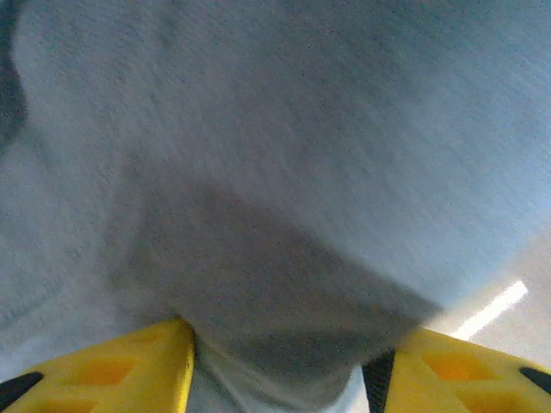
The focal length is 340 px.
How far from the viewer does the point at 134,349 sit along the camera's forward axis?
73mm

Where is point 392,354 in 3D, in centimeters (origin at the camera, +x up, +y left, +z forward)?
(-3.1, -2.6, 7.1)

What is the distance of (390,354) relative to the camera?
7.2 centimetres

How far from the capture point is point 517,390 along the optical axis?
5.7 centimetres

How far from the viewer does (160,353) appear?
0.07 m

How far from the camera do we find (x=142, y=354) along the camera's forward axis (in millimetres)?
71

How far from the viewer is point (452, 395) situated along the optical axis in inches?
2.21

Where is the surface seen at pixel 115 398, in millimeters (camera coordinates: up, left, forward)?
(-32, 26, 56)

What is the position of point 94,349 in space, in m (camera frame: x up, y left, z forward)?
(-0.031, 0.038, 0.073)

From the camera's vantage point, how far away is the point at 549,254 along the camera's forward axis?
0.08 meters

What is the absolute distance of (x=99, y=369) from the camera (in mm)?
71

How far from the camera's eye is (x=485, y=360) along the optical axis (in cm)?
6.6
